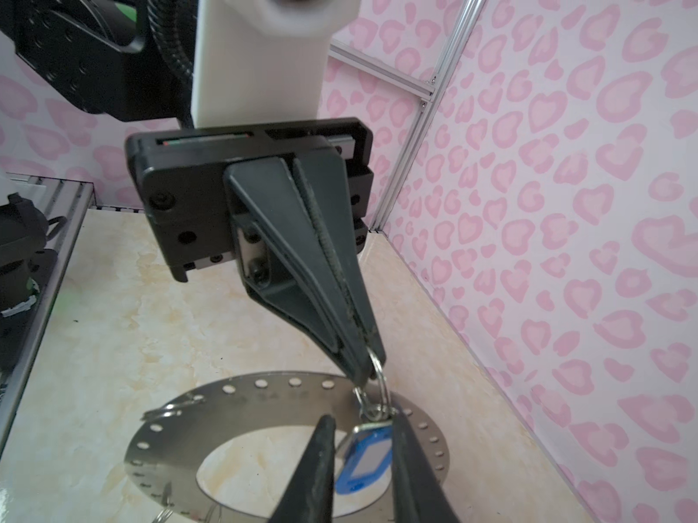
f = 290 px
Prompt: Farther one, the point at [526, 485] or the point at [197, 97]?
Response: point at [526, 485]

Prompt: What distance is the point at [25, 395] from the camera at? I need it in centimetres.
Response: 34.0

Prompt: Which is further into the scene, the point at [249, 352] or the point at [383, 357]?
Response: point at [249, 352]

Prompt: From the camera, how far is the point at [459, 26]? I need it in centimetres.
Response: 70.5

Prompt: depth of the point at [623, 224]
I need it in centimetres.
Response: 45.4

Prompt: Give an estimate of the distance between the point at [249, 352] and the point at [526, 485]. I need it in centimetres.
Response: 48.2

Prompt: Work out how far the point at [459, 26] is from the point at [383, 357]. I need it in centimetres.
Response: 87.2

